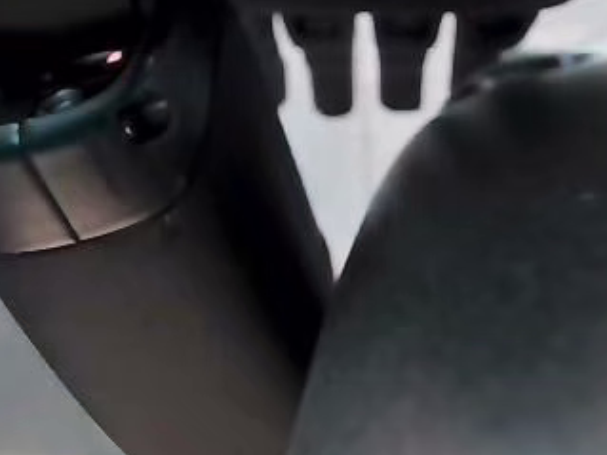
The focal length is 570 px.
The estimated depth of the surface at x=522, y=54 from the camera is 2.7 in.
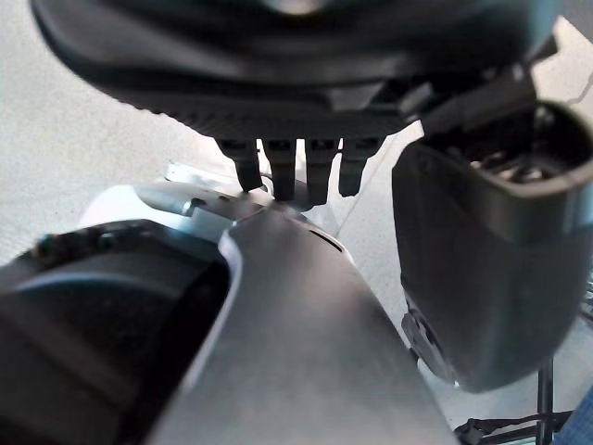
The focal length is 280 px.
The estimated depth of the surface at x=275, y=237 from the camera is 3.4 in.
